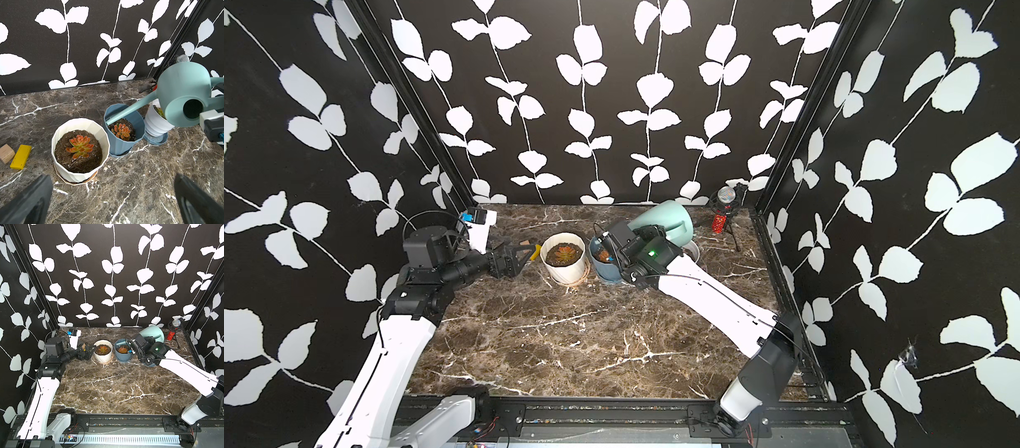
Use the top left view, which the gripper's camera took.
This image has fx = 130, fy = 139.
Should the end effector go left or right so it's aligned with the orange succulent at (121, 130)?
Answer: right
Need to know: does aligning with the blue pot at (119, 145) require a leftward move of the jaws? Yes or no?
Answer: no
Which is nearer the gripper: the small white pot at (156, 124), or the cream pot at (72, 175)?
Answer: cream pot
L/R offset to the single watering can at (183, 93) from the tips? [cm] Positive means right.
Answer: 15.6
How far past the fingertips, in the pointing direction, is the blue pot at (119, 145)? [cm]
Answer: 21.8
